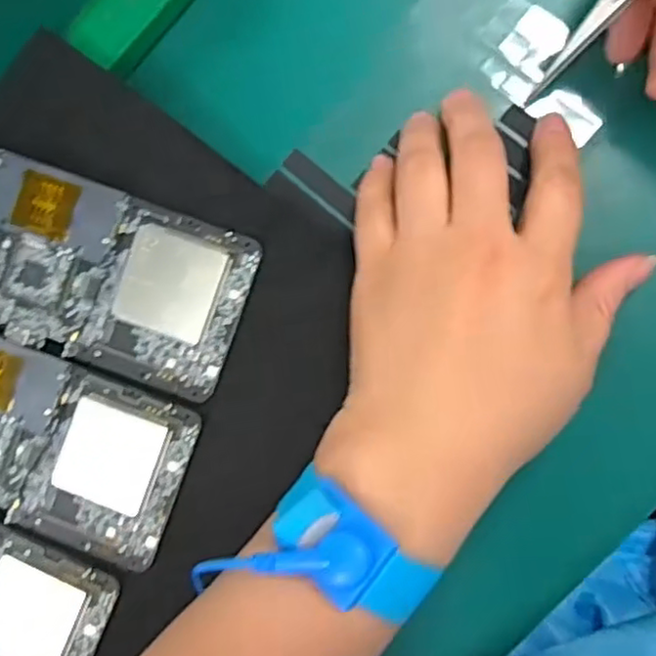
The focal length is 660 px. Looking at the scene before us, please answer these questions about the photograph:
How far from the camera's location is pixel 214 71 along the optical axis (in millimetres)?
296

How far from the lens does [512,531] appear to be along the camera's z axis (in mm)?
285

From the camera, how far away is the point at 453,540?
0.218 m

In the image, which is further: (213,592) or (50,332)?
(50,332)

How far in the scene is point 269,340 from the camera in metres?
0.280

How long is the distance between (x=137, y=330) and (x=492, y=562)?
0.584ft

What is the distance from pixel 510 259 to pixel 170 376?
14.3 cm

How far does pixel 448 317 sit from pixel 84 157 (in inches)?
6.68

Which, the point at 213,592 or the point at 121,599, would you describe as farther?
the point at 121,599

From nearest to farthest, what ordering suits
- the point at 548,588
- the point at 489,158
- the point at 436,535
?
1. the point at 436,535
2. the point at 489,158
3. the point at 548,588

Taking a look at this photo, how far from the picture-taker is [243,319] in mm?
279

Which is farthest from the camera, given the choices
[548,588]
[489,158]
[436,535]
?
[548,588]

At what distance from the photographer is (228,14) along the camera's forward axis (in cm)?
30.0

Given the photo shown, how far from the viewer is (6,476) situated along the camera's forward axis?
278mm

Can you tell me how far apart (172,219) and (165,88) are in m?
0.064

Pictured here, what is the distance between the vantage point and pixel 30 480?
0.912 ft

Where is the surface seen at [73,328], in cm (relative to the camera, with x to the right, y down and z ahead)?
(-10.9, 0.0, 27.7)

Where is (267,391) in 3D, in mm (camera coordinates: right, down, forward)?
(-26, 27, 280)

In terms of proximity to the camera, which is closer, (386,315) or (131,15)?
(386,315)

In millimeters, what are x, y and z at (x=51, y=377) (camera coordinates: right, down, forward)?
(-118, 21, 275)

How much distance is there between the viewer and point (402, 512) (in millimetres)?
215

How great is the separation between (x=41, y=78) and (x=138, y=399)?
148mm

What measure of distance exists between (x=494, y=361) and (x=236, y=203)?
127 mm
